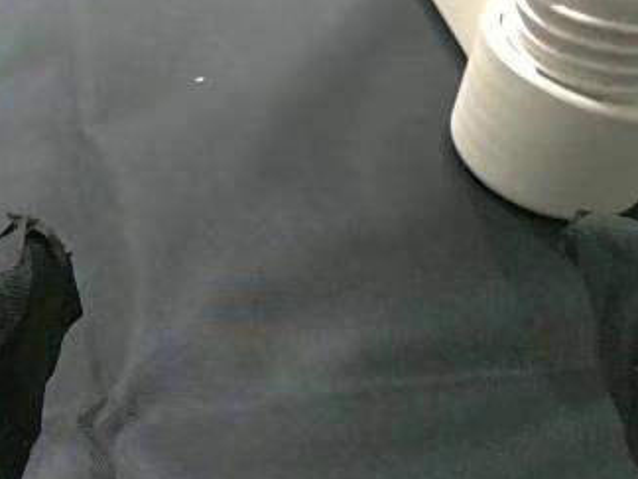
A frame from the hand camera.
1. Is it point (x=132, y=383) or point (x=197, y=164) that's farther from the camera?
Point (x=197, y=164)
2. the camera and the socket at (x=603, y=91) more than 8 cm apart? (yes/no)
Yes
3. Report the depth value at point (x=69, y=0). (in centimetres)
About 21.6 cm
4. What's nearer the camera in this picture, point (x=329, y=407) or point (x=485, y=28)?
Point (x=329, y=407)
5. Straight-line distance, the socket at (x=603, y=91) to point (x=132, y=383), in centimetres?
About 10.5 cm
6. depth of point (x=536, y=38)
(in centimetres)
About 16.0 cm
